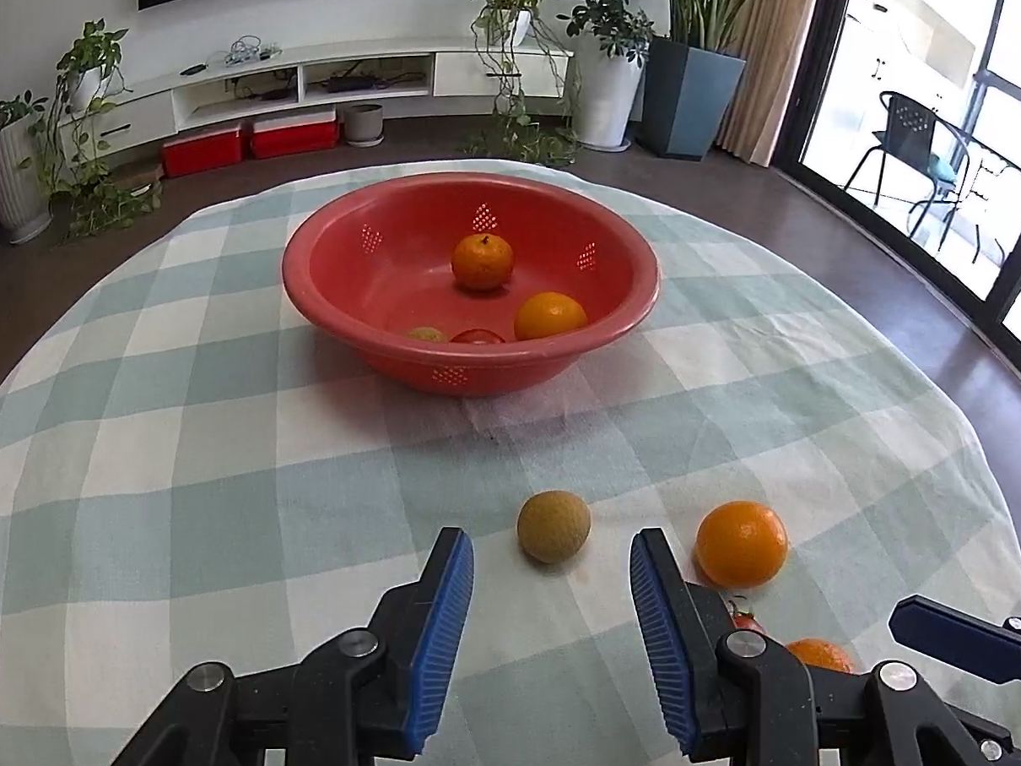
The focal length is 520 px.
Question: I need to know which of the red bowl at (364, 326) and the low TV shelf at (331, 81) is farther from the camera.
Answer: the low TV shelf

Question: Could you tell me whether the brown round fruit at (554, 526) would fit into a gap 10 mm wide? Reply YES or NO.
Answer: NO

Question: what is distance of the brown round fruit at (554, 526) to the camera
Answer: 19 cm

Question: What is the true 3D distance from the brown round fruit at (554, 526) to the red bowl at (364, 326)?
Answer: 11 cm

